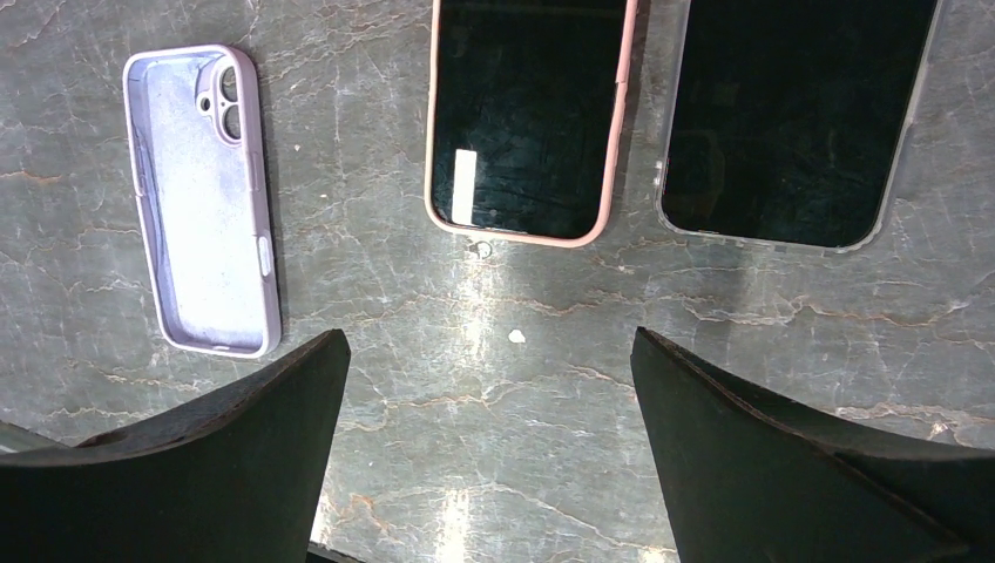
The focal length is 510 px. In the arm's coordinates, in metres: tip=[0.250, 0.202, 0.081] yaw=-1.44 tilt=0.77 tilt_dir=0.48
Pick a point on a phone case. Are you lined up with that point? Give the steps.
Phone case: at (198, 175)
Where the gripper would land if lowered straight down: (543, 296)
Offset right in the picture ≈ -0.180 m
Offset up in the picture ≈ 0.055 m
Picture right, in the arm's axes = (cos(yaw), sin(yaw)) = (cos(-1.44), sin(-1.44)) = (0.130, -0.991)
Picture up, in the arm's axes = (-sin(yaw), cos(yaw)) = (0.991, 0.130)
Move = offset right × picture right + offset up × picture up = -0.180 × (0.130, -0.991) + 0.055 × (0.991, 0.130) = (0.031, 0.186) m
New position = tip + move = (0.250, 0.202) + (0.031, 0.186) = (0.281, 0.388) m
Length of the move = √(0.031² + 0.186²) = 0.189 m
Lined up (within 0.02 m)? 0.189 ≥ 0.02, so no
